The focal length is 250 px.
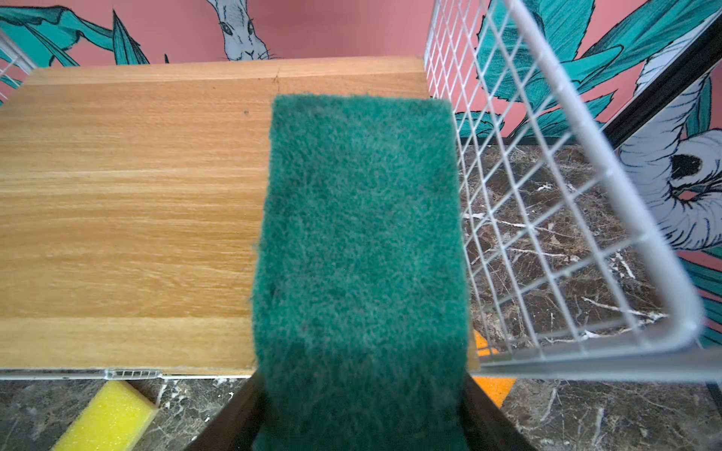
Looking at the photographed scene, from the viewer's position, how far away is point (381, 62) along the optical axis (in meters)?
0.179

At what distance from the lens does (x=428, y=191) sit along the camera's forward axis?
0.083 meters

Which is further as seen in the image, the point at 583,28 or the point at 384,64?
the point at 583,28

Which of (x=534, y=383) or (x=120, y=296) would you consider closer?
(x=120, y=296)

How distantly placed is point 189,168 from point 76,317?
8.1 cm

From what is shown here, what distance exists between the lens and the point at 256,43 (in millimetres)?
381

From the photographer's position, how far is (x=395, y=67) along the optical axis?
6.93 inches

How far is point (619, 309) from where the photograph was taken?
1.163 feet

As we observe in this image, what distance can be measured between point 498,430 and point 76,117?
0.270m

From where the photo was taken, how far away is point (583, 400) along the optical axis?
31.0cm

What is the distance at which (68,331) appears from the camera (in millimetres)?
107

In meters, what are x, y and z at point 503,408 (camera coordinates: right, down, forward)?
(0.177, 0.198, 0.307)

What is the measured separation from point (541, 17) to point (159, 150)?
48.4cm

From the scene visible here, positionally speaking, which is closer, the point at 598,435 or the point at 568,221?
the point at 598,435

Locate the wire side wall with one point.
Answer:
(547, 218)

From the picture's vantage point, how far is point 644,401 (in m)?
0.309

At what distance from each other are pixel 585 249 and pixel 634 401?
0.623 ft

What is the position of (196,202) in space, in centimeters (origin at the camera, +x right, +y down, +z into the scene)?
(-8.5, -1.5, 13.3)
